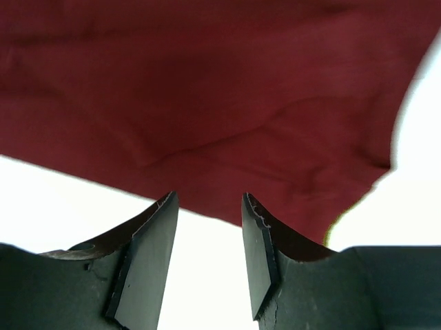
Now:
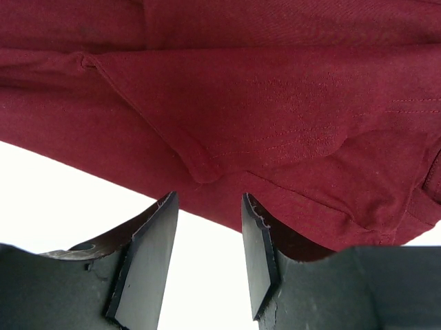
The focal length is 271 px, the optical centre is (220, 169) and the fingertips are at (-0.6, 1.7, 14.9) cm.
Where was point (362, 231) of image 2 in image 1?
[308, 197]
